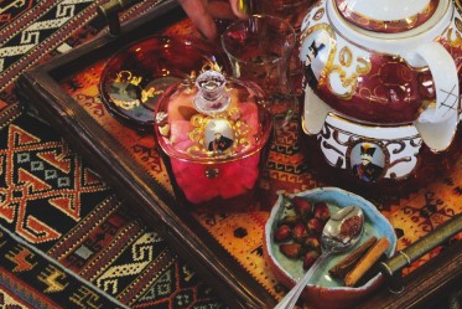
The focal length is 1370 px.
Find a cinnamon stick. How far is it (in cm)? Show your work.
Pixel: (367, 262)
Edge pixels: (346, 284), (387, 240)
Span in the image = √((387 − 346)² + (284 − 240)²) = 60 px
Real span ≈ 4.4 cm
Depth = focal length × real span / span in the image = 1370 × 4.4 / 60 = 100.5 cm
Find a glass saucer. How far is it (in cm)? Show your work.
Pixel: (150, 75)
Edge pixels: (104, 103), (206, 42)
Span in the image = √((206 − 104)² + (103 − 42)²) = 119 px
Real span ≈ 9.8 cm
Depth = focal length × real span / span in the image = 1370 × 9.8 / 119 = 112.8 cm
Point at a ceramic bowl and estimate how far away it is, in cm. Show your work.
Pixel: (322, 281)
Edge pixels: (304, 298), (354, 194)
Span in the image = √((354 − 304)² + (298 − 194)²) = 115 px
Real span ≈ 8.4 cm
Depth = focal length × real span / span in the image = 1370 × 8.4 / 115 = 100.1 cm
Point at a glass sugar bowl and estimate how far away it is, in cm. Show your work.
Pixel: (214, 139)
Edge pixels: (207, 67), (222, 211)
Span in the image = √((222 − 207)² + (211 − 67)²) = 145 px
Real span ≈ 10.7 cm
Depth = focal length × real span / span in the image = 1370 × 10.7 / 145 = 101.1 cm
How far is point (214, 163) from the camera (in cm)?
100.9
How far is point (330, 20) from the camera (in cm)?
99.3
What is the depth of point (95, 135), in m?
1.10
